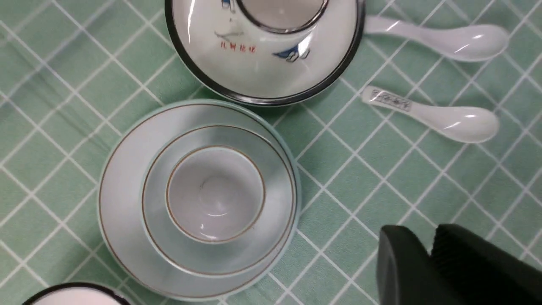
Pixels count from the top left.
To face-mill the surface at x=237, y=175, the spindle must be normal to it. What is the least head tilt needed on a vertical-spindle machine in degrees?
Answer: 55 degrees
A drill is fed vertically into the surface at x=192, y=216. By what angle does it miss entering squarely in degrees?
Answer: 48 degrees
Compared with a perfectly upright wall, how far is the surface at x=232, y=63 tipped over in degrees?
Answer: 81 degrees
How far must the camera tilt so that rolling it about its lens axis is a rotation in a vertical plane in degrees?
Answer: 81 degrees
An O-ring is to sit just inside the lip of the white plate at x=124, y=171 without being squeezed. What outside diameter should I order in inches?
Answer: 6.4 inches
